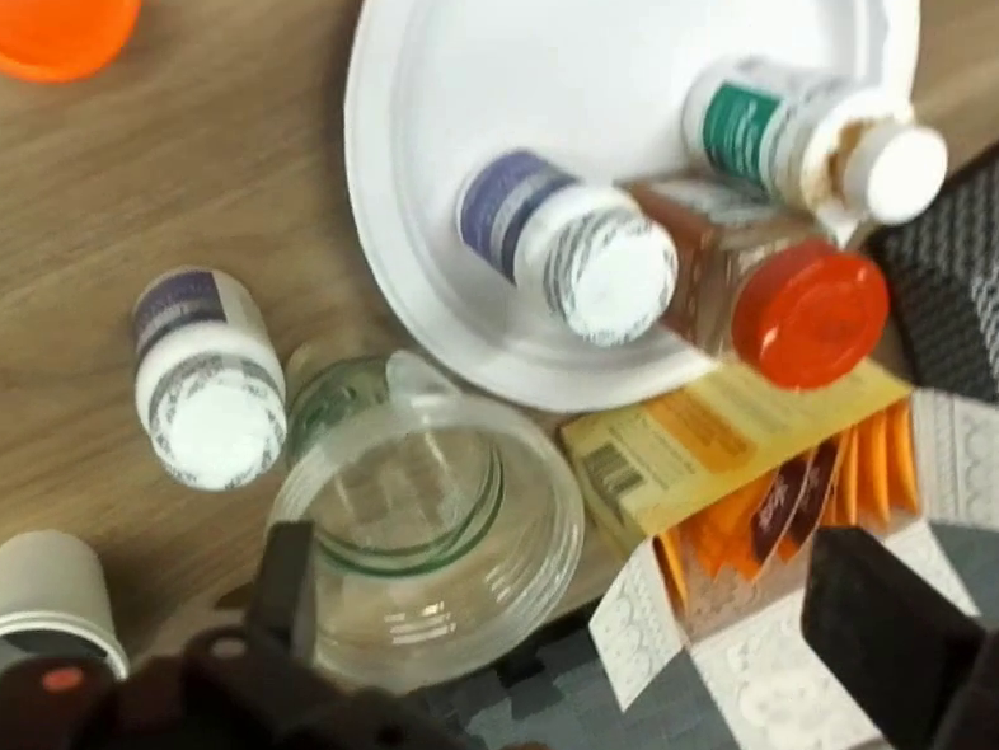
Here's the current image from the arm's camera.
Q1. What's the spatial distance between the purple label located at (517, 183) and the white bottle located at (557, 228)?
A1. 1.3 inches

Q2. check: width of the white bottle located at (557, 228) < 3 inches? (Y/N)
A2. Y

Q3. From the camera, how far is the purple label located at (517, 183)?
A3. 12.2 inches

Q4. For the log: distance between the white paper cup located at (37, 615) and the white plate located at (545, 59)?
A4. 10.2 inches

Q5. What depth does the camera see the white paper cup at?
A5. 12.3 inches

